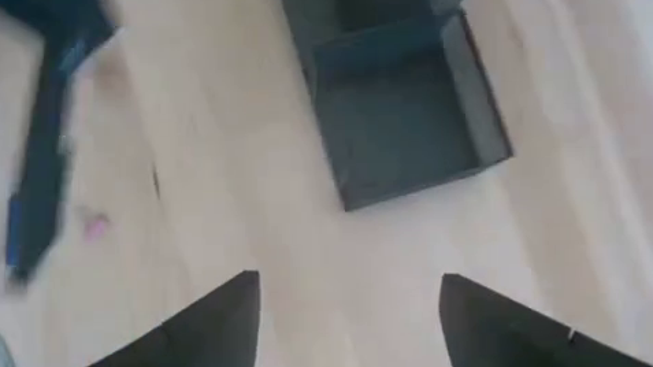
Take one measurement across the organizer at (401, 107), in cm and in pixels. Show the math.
True size ≈ 11.3 cm
Edge pixels: (311, 97), (475, 49)
Apparent size = √((475 - 311)² + (97 - 49)²) = 171 px
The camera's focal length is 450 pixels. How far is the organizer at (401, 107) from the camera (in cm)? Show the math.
Distance = focal length × true size / apparent size = 450 × 11.3 / 171 = 29.7 cm
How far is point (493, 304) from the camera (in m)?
0.09
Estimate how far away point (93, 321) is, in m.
0.30
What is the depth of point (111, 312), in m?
0.30
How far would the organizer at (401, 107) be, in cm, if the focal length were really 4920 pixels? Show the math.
Distance = focal length × true size / apparent size = 4920 × 11.3 / 171 = 325.1 cm
